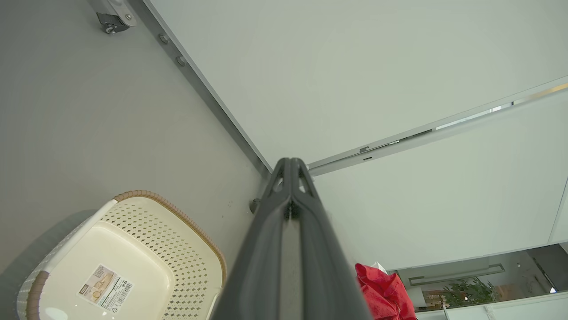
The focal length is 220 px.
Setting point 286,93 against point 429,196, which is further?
point 429,196

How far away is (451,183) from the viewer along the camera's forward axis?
90.6 centimetres

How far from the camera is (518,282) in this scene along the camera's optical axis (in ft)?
12.57

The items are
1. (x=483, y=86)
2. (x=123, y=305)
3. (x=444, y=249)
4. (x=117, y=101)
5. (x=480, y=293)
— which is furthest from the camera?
(x=480, y=293)

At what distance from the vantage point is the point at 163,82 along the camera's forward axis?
0.68 metres

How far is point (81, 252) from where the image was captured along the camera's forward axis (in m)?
0.38

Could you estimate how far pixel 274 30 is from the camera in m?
0.64

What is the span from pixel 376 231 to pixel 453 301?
469.4cm

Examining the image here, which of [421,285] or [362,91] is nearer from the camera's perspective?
[362,91]

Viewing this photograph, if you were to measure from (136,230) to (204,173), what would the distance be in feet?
0.94

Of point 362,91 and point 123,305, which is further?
point 362,91

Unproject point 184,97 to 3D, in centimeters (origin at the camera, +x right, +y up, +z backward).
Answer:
(-34.2, 19.1, -74.3)

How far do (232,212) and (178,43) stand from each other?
0.59 metres

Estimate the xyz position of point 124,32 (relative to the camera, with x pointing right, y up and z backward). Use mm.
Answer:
(-462, 350, -611)

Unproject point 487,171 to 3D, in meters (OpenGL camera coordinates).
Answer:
(0.822, -0.076, -0.847)

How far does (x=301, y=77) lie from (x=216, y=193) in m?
0.48

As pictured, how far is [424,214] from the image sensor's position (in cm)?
103.6

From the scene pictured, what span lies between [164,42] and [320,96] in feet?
1.86

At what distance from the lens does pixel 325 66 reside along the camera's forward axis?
0.69 m

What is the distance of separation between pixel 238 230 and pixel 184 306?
324mm

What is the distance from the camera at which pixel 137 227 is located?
44.5 cm

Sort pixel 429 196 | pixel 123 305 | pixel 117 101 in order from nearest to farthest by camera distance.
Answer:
pixel 123 305, pixel 117 101, pixel 429 196

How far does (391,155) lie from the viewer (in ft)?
2.82
